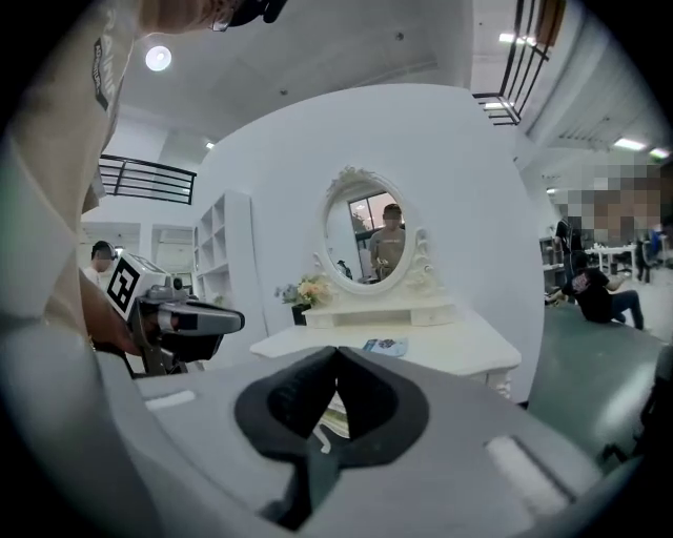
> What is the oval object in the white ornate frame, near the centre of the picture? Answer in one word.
Mirror
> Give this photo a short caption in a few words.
Gripper facing a white dressing table
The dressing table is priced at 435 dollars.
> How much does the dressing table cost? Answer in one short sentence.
The dressing table costs 435 dollars.
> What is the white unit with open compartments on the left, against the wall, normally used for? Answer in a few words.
Storing or displaying things
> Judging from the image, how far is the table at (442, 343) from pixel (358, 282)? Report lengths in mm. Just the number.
539
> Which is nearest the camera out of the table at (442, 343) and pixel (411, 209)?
table at (442, 343)
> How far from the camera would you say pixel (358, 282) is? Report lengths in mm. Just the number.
898
